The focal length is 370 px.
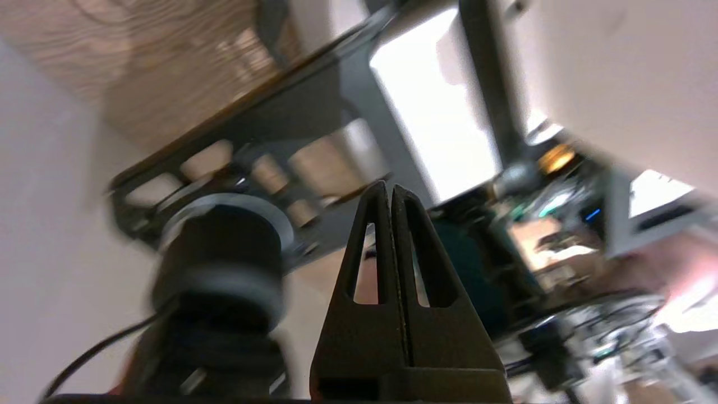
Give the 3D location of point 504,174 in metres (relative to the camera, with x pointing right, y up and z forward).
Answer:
(0.119, 0.025, 0.300)

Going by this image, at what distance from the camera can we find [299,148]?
259 millimetres

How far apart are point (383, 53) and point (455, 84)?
0.178 feet

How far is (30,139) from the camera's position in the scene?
0.64 metres

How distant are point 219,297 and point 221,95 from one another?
0.72 m

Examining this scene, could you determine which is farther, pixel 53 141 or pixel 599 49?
pixel 53 141

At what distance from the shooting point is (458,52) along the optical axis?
0.755 ft

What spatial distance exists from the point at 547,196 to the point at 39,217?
76.0 centimetres

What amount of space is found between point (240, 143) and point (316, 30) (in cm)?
30.9

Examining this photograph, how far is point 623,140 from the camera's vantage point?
0.666 ft

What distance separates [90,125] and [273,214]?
28.35 inches

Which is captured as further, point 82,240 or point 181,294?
point 82,240

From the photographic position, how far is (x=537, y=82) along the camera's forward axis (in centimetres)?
24.4

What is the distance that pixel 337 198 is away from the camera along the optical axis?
293mm

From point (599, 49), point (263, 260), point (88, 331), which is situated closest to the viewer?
point (599, 49)

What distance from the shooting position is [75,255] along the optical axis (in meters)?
0.66

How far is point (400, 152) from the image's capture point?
272mm

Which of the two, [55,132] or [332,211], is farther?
[55,132]

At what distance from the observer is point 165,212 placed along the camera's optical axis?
0.27 m

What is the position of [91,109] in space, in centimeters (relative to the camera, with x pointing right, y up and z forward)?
(-57.7, 20.5, 78.5)

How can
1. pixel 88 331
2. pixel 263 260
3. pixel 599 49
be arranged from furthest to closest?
pixel 88 331
pixel 263 260
pixel 599 49

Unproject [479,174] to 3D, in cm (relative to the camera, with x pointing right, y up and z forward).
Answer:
(9.7, 2.5, 29.6)

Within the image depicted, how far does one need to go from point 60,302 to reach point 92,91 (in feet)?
1.41
